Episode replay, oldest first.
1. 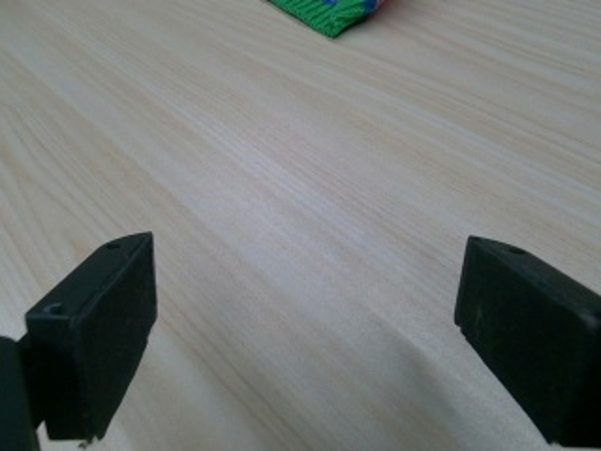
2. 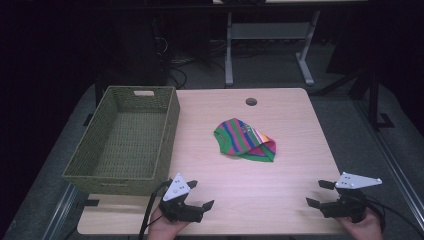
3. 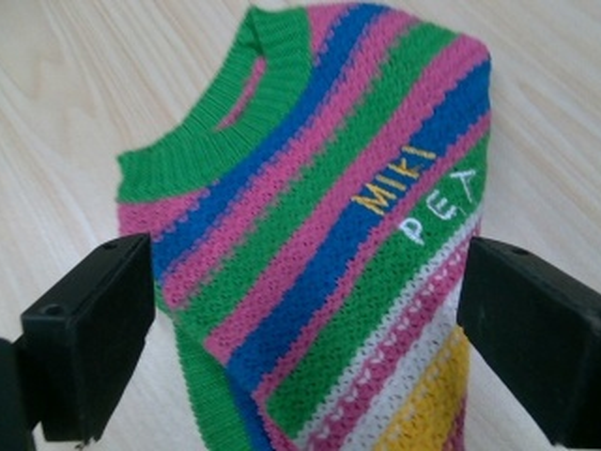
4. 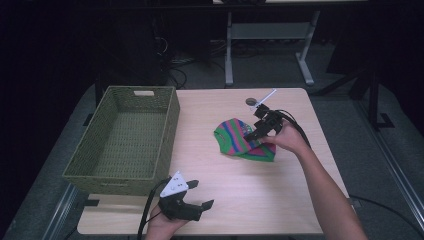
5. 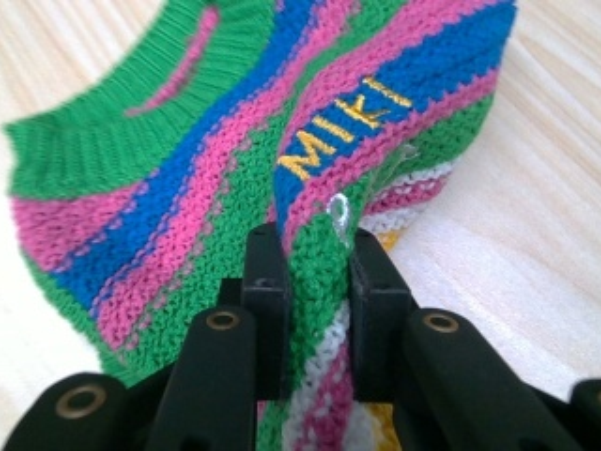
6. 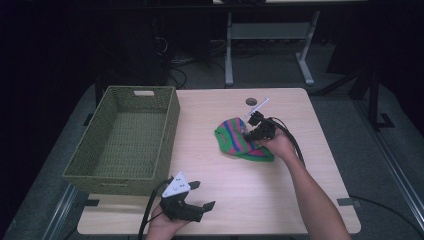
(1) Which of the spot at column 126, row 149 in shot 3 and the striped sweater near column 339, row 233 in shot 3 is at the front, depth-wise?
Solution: The striped sweater near column 339, row 233 in shot 3
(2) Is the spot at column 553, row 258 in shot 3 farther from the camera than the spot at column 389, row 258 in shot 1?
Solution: Yes
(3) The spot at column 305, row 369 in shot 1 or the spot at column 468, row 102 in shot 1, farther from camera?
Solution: The spot at column 468, row 102 in shot 1
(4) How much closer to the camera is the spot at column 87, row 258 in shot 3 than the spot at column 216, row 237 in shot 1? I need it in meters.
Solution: 0.065 metres
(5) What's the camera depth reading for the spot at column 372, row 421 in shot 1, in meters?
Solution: About 0.110 metres
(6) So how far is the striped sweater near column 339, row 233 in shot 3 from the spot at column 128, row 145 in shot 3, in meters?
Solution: About 0.114 metres
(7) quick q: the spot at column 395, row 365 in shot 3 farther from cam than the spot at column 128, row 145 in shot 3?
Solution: No
